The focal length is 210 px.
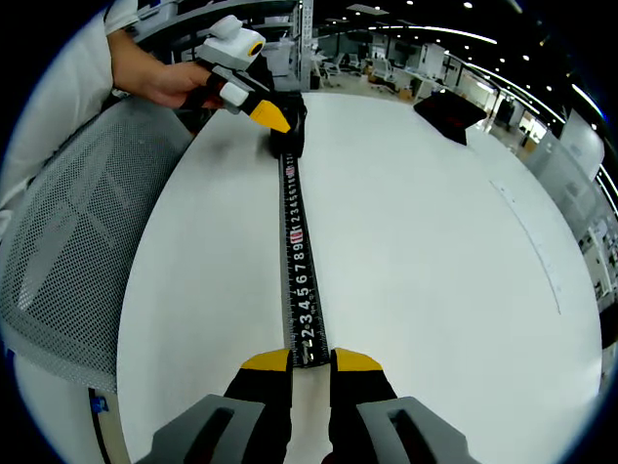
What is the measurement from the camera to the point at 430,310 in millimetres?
143

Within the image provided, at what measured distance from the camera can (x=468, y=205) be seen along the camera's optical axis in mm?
228

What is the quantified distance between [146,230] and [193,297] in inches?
4.61

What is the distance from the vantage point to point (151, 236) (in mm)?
180

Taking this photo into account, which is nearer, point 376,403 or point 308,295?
point 376,403

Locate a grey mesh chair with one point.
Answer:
(65,241)

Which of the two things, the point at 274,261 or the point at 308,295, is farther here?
the point at 274,261

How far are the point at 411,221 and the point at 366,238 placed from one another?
0.062 m

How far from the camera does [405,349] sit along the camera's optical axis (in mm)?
124

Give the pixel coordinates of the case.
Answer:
(288,145)

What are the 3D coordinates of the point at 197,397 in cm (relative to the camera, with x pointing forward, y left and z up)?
(9.6, 8.1, -11.6)

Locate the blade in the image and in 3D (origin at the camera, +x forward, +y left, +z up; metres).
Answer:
(297, 253), at (0.164, 0.009, -0.017)

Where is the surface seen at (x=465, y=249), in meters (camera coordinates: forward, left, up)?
(0.182, -0.174, -0.017)

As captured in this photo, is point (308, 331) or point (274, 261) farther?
point (274, 261)

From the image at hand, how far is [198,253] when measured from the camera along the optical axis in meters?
0.170

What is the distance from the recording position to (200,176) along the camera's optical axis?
0.800 ft

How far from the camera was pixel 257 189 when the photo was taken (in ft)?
0.734

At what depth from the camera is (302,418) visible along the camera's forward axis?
9.3 cm

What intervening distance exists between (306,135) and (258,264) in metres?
0.238

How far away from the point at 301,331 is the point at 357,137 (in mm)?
307
